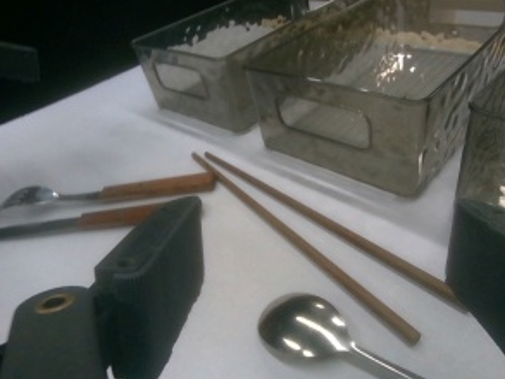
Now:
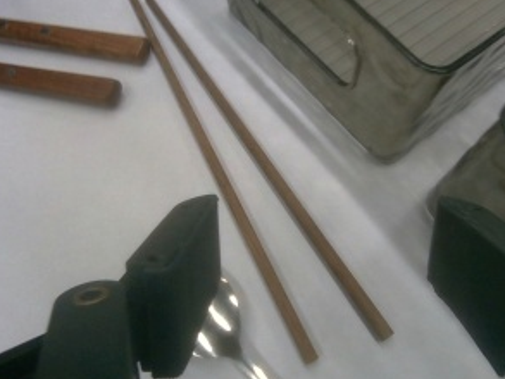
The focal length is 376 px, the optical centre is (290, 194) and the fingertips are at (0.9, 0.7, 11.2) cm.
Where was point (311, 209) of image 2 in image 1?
[369, 239]
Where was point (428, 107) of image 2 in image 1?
[425, 139]
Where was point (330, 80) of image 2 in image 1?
[352, 152]
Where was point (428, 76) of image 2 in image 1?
[416, 108]
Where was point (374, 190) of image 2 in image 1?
[412, 217]
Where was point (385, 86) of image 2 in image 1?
[391, 136]
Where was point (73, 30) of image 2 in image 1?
[161, 179]
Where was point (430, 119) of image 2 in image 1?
[430, 154]
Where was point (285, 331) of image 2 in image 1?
[383, 326]
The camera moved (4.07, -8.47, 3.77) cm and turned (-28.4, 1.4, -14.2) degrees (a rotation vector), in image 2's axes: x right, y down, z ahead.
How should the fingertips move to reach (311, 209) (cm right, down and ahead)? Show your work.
In image 1: (369, 239)
Lens distortion: small
Without the rotation = (369, 239) rotated by (28.4, -1.4, 14.2) degrees = (373, 66)
Parallax in y = 66 − 209 = -143 px
Pixels from centre = 66 − 194 = -128 px
Depth = (focal length × move down − pixels from centre × move ahead) / parallax = (376 × (-8.47) − (-128) × 3.77) / (-143) = (-3184.72 − (-482.56)) / (-143) = -2702.16 / (-143) = 18.9 cm
Right of the camera = (x − centre x) × depth / focal length = (311 − 290) × 18.9 / 376 = 1.1 cm
Down from the camera = (y − centre y) × depth / focal length = (209 − 194) × 18.9 / 376 = 0.8 cm
Offset = (right, down, depth) − fingertips = (1.1, 0.8, 18.9) − (0.9, 0.7, 11.2) = (0.2, 0.1, 7.7) cm
Would the fingertips close on that exact spot? no
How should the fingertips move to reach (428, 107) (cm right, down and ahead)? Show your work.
In image 1: (425, 139)
Lens distortion: small
Without the rotation = (425, 139) rotated by (28.4, -1.4, 14.2) degrees = (478, -36)
Parallax in y = -36 − 107 = -143 px
Pixels from centre = -36 − 194 = -230 px
Depth = (focal length × move down − pixels from centre × move ahead) / parallax = (376 × (-8.47) − (-230) × 3.77) / (-143) = (-3184.72 − (-867.1)) / (-143) = -2317.62 / (-143) = 16.2 cm
Right of the camera = (x − centre x) × depth / focal length = (428 − 290) × 16.2 / 376 = 5.9 cm
Down from the camera = (y − centre y) × depth / focal length = (107 − 194) × 16.2 / 376 = -3.7 cm
Offset = (right, down, depth) − fingertips = (5.9, -3.7, 16.2) − (0.9, 0.7, 11.2) = (5.0, -4.4, 5.0) cm
Would the fingertips close on that exact spot? no
